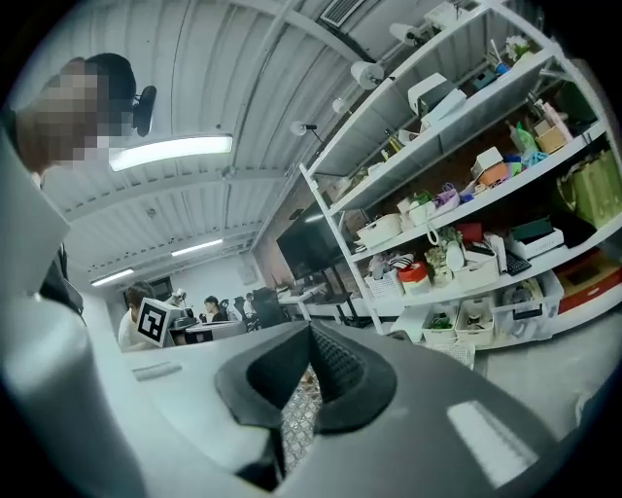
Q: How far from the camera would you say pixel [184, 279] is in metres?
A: 3.51 metres
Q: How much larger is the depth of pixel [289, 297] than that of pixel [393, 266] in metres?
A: 1.51 metres
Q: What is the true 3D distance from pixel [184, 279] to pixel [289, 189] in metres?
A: 4.02 metres
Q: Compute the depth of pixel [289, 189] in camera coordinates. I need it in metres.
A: 2.46 metres
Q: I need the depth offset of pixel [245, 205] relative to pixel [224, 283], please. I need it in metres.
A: -1.13 metres
